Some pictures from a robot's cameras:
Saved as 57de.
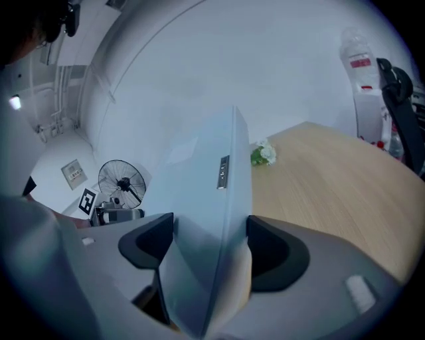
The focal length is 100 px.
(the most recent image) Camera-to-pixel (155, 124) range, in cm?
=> 90.7 cm
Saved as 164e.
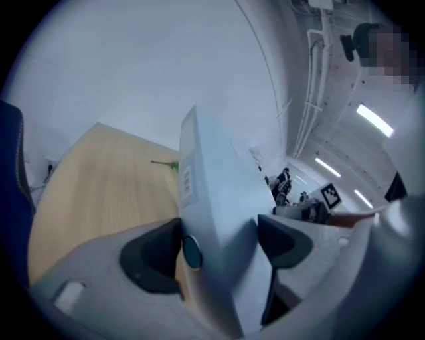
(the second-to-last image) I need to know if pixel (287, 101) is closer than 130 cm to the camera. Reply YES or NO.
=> YES
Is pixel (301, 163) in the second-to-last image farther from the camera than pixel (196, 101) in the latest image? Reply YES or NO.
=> NO
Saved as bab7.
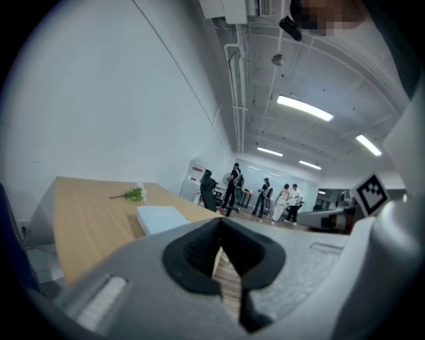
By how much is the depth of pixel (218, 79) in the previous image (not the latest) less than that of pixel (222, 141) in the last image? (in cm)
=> 263.2 cm
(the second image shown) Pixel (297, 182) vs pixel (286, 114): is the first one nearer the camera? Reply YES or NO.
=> NO
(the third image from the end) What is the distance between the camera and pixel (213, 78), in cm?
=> 60.1 cm
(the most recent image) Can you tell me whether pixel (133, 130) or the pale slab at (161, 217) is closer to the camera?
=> the pale slab at (161, 217)
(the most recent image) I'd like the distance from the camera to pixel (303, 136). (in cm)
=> 325.7 cm
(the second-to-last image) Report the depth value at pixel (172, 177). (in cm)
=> 44.3 cm
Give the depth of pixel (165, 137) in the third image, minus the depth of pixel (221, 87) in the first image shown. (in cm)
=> 47.2 cm
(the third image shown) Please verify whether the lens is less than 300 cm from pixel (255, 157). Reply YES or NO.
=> NO
